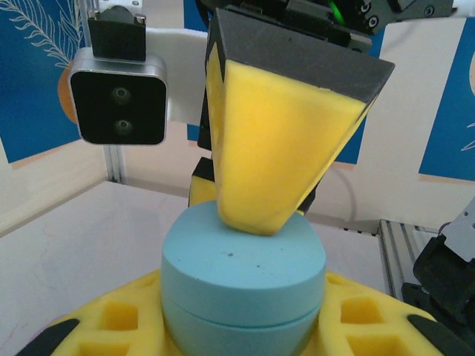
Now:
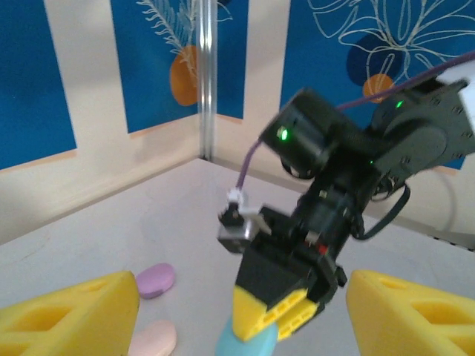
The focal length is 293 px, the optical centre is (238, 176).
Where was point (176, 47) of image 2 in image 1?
[61, 61]
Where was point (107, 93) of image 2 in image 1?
out of view
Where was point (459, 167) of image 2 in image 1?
[355, 162]
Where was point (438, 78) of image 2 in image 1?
moved
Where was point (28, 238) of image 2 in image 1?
out of view
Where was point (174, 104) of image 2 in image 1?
[67, 124]
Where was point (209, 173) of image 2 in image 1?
[119, 197]
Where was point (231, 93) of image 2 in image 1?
hidden
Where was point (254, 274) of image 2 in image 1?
moved
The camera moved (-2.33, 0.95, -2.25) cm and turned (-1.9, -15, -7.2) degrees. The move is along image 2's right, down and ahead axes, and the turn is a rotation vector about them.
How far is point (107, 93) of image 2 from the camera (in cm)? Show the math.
Match in image 1: out of view, so can't triangulate
Estimated depth ≈ 62.9 cm
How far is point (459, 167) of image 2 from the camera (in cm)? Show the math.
Match in image 1: (355, 162)
Lens distortion: small
Without the rotation = (355, 162) rotated by (1.9, 15, 7.2) degrees = (459, 172)
Disparity in y = 172 − 167 = 5 px, too small to triangulate
Estimated depth ≈ 58.2 cm
